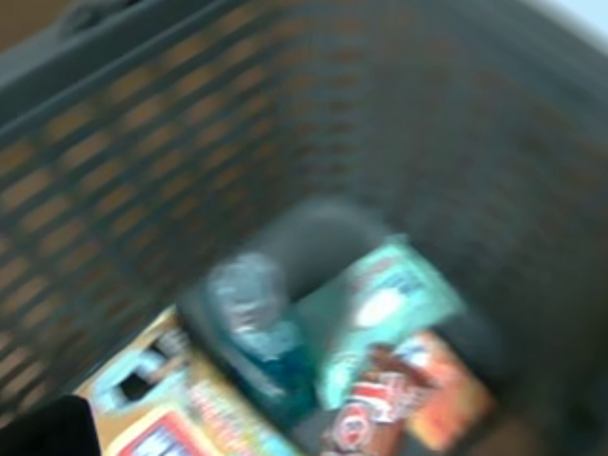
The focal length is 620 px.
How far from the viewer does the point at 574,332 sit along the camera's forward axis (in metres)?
0.39

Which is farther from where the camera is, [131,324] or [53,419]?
[131,324]

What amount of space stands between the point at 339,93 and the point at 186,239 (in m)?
0.15

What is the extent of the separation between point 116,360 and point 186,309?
0.07m

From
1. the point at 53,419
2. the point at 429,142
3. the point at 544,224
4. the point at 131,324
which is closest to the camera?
the point at 53,419

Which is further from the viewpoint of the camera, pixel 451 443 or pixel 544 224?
pixel 451 443

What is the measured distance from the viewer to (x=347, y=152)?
48.7 cm

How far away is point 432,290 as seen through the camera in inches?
18.44

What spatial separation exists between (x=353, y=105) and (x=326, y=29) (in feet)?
0.22

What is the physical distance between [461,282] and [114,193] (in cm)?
25.9

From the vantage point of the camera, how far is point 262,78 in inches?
16.10

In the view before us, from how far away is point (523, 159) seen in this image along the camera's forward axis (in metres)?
0.35

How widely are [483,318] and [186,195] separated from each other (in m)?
0.24

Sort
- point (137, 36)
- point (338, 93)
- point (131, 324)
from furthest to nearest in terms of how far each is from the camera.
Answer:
point (131, 324)
point (338, 93)
point (137, 36)

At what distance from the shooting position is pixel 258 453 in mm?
419

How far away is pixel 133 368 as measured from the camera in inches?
17.29

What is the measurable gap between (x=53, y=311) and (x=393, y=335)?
0.23 m

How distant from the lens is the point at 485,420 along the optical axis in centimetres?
42.4

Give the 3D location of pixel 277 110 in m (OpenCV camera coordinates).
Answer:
(-0.017, -0.083, 0.438)

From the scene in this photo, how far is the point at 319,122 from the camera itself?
1.523 ft

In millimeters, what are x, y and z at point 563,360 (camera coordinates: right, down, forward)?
(183, 94, 415)

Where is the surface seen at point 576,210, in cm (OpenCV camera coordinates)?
(15.4, -1.0, 33.1)

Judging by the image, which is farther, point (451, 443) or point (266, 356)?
point (451, 443)
